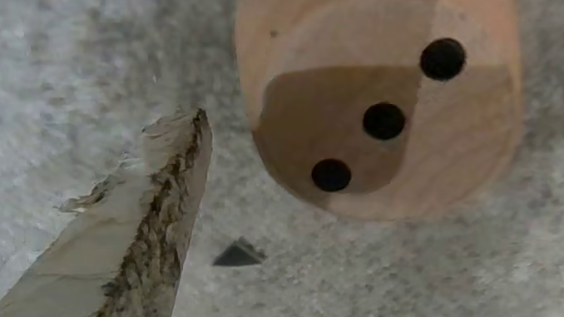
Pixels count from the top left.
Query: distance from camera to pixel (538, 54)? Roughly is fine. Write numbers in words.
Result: One hundred thirty-nine millimetres.
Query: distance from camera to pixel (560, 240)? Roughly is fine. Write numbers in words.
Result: One hundred seventy millimetres.
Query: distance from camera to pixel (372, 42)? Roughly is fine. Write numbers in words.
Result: Eighty-eight millimetres.
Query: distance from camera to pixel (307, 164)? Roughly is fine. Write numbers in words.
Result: One hundred one millimetres.
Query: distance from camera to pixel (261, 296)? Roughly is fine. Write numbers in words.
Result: One hundred ninety-five millimetres.
